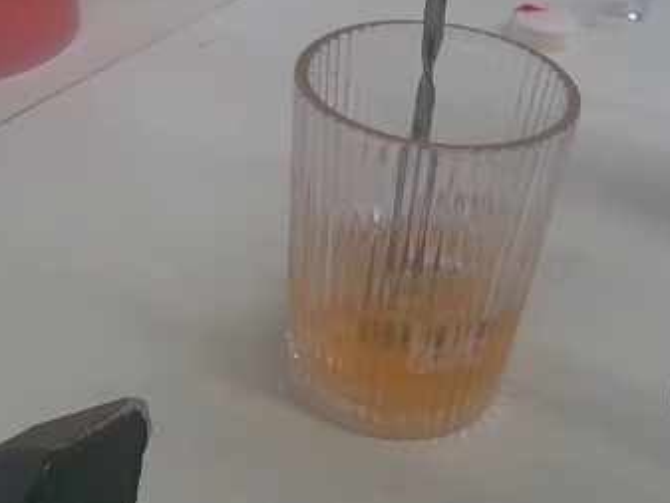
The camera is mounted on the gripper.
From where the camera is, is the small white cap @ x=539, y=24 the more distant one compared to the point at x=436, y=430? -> Yep
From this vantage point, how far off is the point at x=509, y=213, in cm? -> Approx. 17 cm
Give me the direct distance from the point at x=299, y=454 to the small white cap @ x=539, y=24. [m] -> Approx. 0.32 m
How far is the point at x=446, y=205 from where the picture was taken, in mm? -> Approx. 169 mm
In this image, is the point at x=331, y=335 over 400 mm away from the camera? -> Nope
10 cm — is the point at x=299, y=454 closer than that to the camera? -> Nope
